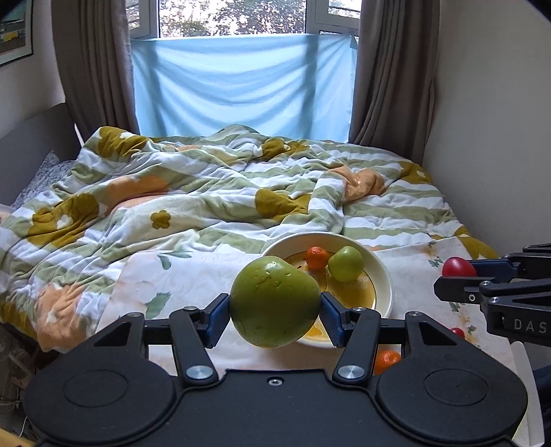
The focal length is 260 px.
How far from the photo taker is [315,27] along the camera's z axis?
1.007m

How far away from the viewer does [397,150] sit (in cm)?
130.7

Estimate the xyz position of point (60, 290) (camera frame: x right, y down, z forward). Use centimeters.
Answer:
(-61.9, 14.3, 53.4)

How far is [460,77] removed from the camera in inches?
29.64

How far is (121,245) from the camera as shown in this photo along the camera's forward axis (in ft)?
2.132

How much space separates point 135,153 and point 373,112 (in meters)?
1.153

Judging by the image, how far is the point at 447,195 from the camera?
1.029 meters

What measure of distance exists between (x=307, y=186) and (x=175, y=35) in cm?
116.6

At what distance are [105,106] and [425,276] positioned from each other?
5.158 ft

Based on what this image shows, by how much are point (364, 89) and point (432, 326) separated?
138.6cm

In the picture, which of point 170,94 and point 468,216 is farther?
point 170,94

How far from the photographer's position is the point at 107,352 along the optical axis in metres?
0.061

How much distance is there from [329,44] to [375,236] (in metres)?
1.113

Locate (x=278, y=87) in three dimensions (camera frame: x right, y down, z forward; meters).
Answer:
(0.015, -0.850, 1.247)

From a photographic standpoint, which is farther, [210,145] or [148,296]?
[210,145]

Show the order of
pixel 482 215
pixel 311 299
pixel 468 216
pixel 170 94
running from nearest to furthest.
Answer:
1. pixel 311 299
2. pixel 482 215
3. pixel 468 216
4. pixel 170 94

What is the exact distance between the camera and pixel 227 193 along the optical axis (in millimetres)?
792

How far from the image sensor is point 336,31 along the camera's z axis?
101.9cm

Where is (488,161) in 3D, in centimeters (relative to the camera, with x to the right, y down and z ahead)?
(83.6, -30.8, 71.4)

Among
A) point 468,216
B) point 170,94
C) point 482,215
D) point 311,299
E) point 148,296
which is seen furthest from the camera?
point 170,94

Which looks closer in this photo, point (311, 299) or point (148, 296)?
point (311, 299)

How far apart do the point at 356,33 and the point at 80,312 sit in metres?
1.697

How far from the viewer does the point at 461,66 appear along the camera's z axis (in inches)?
28.26
